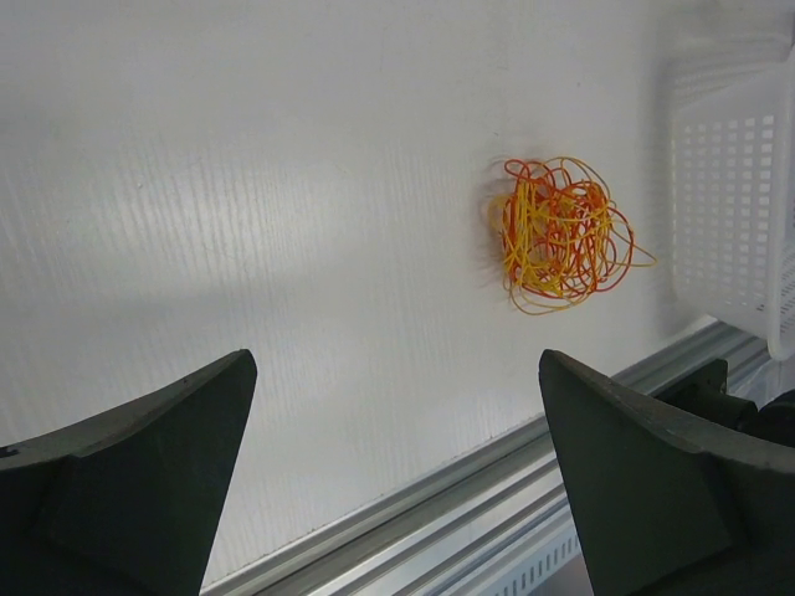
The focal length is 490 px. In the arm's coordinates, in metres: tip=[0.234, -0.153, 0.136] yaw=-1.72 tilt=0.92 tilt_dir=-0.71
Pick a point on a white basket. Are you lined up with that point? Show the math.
White basket: at (733, 135)
Going straight down, the gripper lands at: (260, 309)
Offset right in the image ≈ 0.381 m
Offset up in the image ≈ 0.118 m
Image right, in the arm's axes = (cos(yaw), sin(yaw)) = (cos(-1.72), sin(-1.72)) = (-0.149, -0.989)
Image up, in the arm's axes = (-sin(yaw), cos(yaw)) = (0.989, -0.149)
Move = offset right × image right + offset up × image up = 0.381 × (-0.149, -0.989) + 0.118 × (0.989, -0.149) = (0.060, -0.394) m
New position = tip + move = (0.234, -0.153) + (0.060, -0.394) = (0.294, -0.547) m
Distance to move = √(0.060² + (-0.394)²) = 0.399 m
Lined up (within 0.02 m)? 0.399 ≥ 0.02, so no
